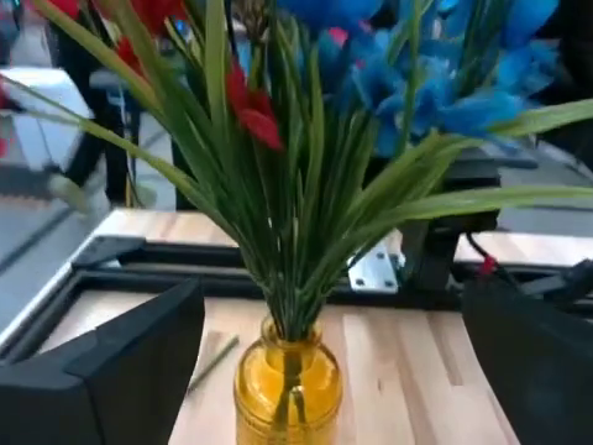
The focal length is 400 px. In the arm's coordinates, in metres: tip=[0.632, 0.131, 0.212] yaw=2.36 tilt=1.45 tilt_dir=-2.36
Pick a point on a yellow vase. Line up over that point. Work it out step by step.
Yellow vase: pixel (287, 394)
Spot straight below the gripper: below the picture
Error right in the picture ≈ -0.012 m
Error up in the picture ≈ 0.054 m
Picture right, in the arm's axes = (cos(yaw), sin(yaw)) = (cos(2.36), sin(2.36)) = (-0.710, 0.704)
Picture up, in the arm's axes = (-sin(yaw), cos(yaw)) = (-0.704, -0.710)
Move = error right × picture right + error up × picture up = -0.012 × (-0.710, 0.704) + 0.054 × (-0.704, -0.710) = (-0.029, -0.047) m
New position = tip + move = (0.632, 0.131) + (-0.029, -0.047) = (0.603, 0.084) m
Distance to move = √((-0.029)² + (-0.047)²) = 0.055 m
Already lined up (within 0.02 m)? 0.055 ≥ 0.02, so no
